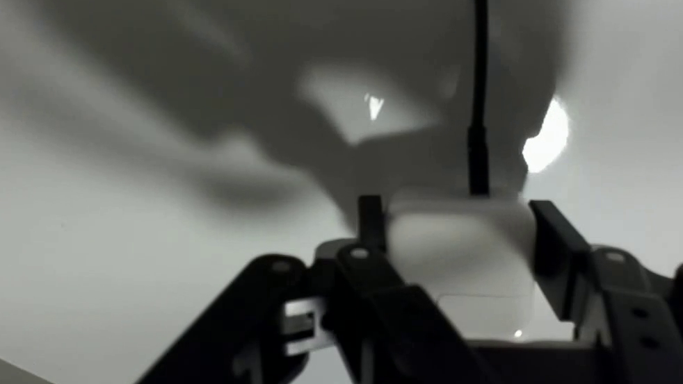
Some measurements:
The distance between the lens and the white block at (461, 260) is 15 centimeters.
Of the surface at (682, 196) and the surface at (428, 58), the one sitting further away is the surface at (682, 196).
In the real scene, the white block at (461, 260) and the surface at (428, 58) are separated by 6 centimeters, point to point.
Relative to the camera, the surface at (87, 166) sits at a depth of 17 centimeters.
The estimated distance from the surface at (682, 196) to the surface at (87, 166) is 20 centimeters.
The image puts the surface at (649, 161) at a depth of 16 centimeters.
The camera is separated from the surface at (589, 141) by 16 centimeters.
